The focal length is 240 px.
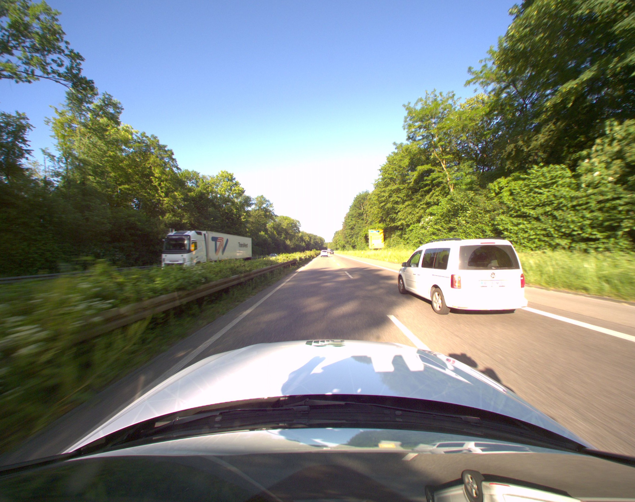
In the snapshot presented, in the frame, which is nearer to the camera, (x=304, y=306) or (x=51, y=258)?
(x=304, y=306)

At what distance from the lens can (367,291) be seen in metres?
8.96

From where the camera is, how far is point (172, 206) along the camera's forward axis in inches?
1506

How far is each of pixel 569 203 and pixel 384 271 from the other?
32.9ft

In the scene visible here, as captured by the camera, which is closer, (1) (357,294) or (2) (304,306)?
(2) (304,306)

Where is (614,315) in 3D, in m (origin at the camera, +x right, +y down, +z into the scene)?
(6.55, 1.44, 5.32)

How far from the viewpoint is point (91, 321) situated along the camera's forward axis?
2.79 m

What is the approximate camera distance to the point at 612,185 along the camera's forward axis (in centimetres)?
1007

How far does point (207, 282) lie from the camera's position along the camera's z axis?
233 inches

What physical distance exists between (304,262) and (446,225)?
16735 mm

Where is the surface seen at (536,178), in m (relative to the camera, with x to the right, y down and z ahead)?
(12.34, -4.01, 13.65)

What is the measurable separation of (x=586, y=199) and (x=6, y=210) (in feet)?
106

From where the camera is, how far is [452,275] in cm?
515

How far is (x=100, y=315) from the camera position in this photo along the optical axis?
293 cm

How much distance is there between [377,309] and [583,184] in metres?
12.1

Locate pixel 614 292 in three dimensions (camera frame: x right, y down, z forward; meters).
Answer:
(8.44, 1.22, 6.85)

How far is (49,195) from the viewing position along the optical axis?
54.7 ft

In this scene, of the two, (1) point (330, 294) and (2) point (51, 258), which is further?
(2) point (51, 258)

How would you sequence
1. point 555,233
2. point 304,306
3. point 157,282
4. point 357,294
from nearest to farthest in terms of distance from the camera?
point 157,282, point 304,306, point 357,294, point 555,233

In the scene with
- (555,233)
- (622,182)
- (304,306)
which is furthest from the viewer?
(555,233)

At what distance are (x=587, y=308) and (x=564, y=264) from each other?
12.9 ft

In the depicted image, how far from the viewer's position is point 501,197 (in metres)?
17.1

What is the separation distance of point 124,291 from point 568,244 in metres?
17.2
